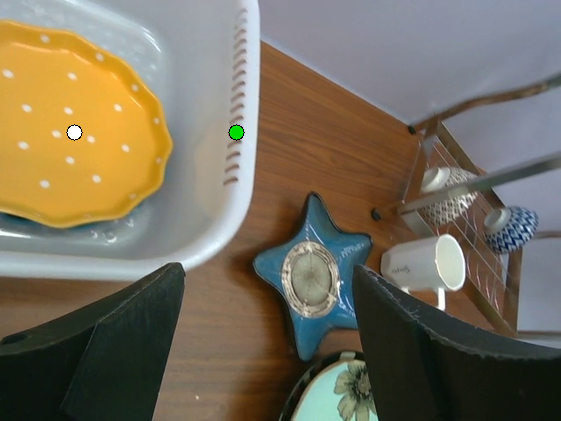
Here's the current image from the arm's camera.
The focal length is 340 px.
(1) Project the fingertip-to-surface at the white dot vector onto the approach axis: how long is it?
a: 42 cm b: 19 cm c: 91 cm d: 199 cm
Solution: b
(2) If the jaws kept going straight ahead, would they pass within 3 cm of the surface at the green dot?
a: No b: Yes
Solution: a
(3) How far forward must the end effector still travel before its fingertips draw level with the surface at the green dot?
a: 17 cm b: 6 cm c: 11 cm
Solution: a
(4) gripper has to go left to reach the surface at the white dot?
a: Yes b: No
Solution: a
